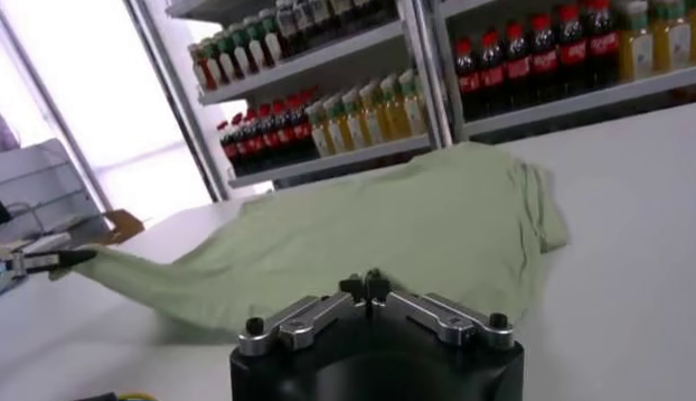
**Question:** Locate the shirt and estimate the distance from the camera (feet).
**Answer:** <385, 220>, 1.7 ft

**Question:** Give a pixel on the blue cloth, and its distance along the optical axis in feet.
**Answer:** Blue cloth not visible.

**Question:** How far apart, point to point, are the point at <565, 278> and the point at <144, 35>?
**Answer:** About 5.1 ft.

